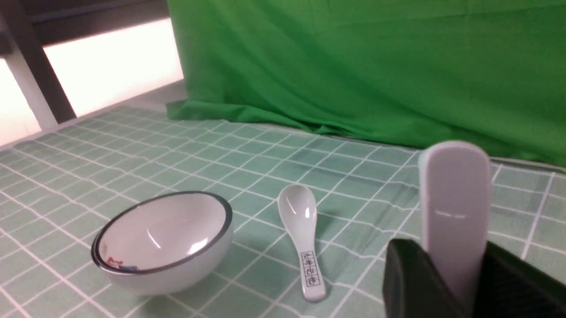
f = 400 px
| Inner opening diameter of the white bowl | 10 cm |
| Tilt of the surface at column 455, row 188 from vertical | 21 deg |
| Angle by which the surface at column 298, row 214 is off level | 24 deg |
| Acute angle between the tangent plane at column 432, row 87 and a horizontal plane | 84 deg |
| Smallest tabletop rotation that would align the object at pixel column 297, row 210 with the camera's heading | 6 deg |
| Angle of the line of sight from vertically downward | 64 deg |
